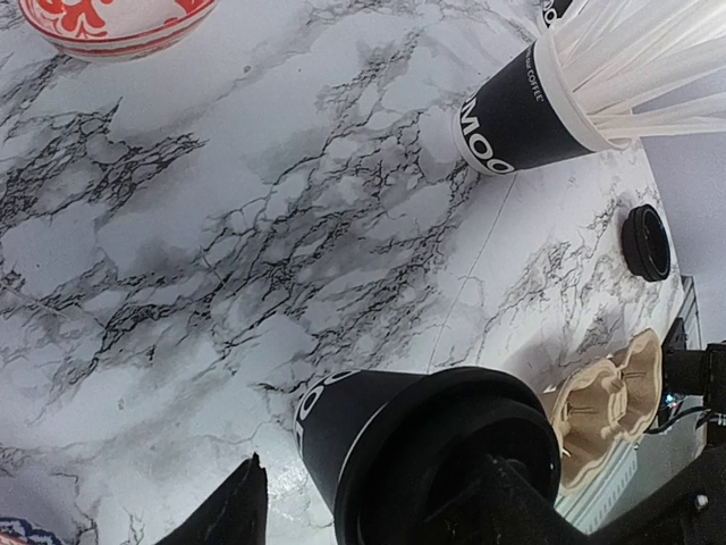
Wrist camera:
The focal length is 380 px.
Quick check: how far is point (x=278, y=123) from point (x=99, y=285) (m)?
I'd say 0.133 m.
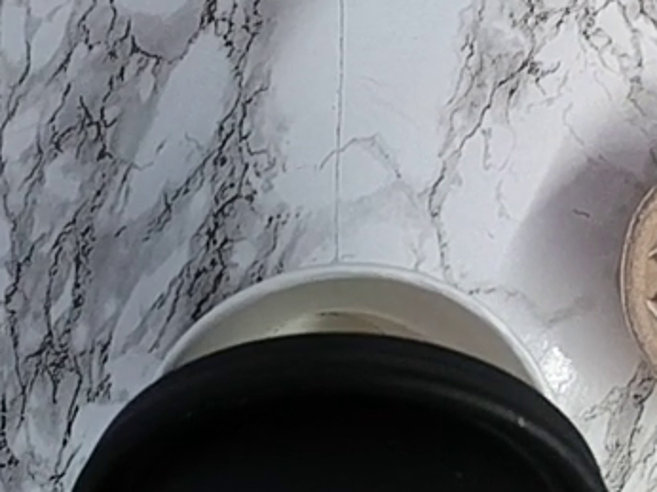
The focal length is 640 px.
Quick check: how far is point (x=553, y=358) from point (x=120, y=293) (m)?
I'd say 0.162 m.
